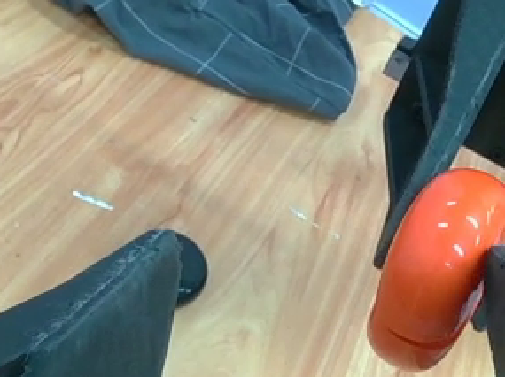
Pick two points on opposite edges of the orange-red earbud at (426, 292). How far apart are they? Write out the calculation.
Real span: about 4.8 cm
Opposite edges: (394, 366), (479, 171)
Apparent span = sqrt((479 - 394)^2 + (366 - 171)^2) = 213 px
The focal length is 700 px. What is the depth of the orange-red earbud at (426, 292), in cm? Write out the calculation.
Depth = focal length * real span / apparent span = 700 * 4.8 / 213 = 15.8 cm
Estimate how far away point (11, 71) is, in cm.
46.4
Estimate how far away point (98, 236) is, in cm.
41.8
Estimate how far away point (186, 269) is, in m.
0.418
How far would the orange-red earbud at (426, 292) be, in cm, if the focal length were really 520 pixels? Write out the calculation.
Depth = focal length * real span / apparent span = 520 * 4.8 / 213 = 11.7 cm
